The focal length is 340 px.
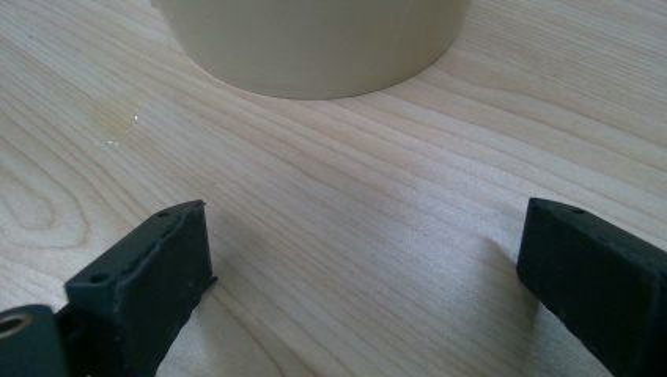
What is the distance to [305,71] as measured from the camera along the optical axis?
4.57 inches

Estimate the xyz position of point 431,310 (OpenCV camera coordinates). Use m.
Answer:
(0.027, 0.034, 0.094)

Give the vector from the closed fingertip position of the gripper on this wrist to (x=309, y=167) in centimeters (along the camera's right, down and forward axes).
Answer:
(-1.7, -1.4, 0.3)

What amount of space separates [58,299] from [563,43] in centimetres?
20.2

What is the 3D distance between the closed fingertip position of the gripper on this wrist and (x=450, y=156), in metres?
0.036

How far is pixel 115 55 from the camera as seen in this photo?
140 millimetres

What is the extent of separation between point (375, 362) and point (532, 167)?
8.1 centimetres

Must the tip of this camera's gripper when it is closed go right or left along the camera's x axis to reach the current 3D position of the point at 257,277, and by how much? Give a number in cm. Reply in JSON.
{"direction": "left", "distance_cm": 3.1}

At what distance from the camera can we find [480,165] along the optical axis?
115 mm

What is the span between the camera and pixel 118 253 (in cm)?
6.1

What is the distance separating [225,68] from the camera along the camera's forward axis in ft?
0.407

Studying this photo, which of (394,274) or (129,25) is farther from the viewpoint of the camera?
(129,25)

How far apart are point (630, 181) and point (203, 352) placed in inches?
5.54

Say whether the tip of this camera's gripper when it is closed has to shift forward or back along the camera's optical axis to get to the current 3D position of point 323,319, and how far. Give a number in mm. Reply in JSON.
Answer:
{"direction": "back", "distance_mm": 20}

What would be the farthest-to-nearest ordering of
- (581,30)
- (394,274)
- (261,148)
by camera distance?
1. (581,30)
2. (261,148)
3. (394,274)

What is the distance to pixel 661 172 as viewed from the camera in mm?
113

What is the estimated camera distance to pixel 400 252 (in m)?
0.101

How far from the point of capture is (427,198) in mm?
109

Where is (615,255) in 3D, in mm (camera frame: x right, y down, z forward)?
(48, 12, 58)

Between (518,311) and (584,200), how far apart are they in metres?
0.045

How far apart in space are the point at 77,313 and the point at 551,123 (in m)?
0.144

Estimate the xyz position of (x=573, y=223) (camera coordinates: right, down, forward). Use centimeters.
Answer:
(4.8, 0.7, 6.8)

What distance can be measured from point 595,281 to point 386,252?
0.051 m

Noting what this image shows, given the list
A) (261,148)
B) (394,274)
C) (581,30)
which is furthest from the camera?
(581,30)

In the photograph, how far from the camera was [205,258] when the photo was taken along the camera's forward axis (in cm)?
8.3

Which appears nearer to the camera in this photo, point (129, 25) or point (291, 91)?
point (291, 91)

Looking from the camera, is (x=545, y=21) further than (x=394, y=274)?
Yes
